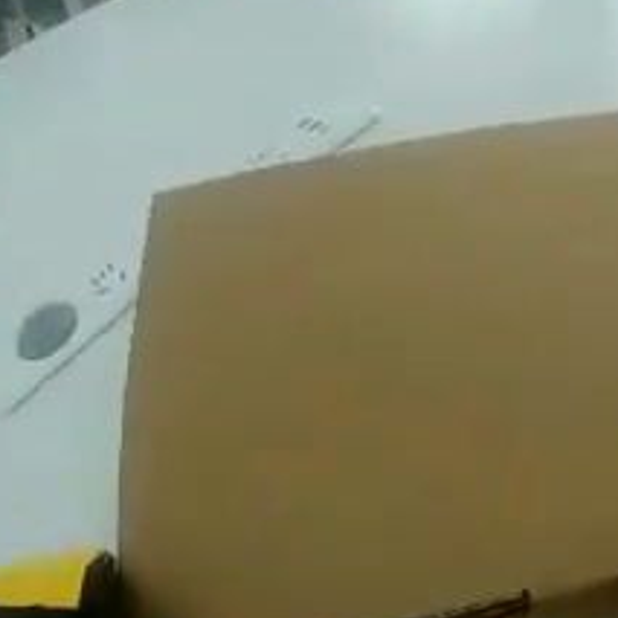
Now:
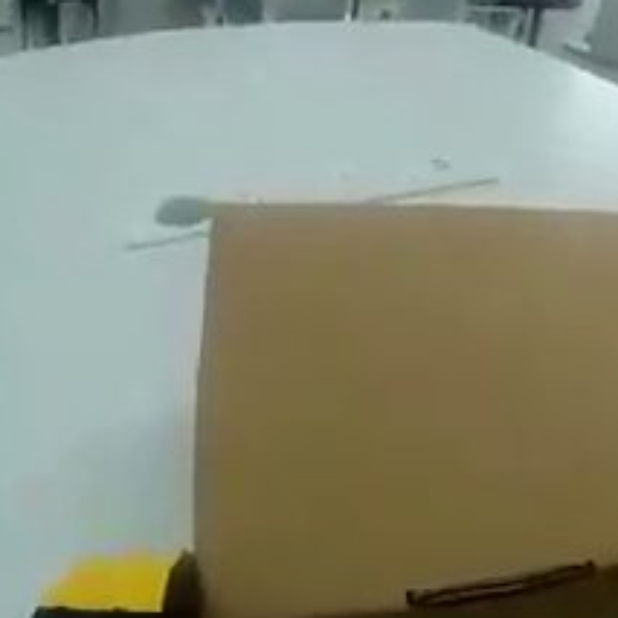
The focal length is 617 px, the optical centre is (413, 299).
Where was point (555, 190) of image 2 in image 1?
[448, 90]
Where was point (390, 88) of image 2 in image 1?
[225, 38]
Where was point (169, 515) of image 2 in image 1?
out of view
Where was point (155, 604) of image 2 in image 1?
on the gripper
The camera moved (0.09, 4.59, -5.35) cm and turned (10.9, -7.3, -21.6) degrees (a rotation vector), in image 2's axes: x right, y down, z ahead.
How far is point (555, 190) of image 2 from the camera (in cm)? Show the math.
In image 1: (448, 90)
Lens distortion: too large to triangulate
Depth ≈ 45.3 cm
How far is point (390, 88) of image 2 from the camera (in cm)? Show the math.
In image 1: (225, 38)
Lens distortion: too large to triangulate
Depth ≈ 61.1 cm
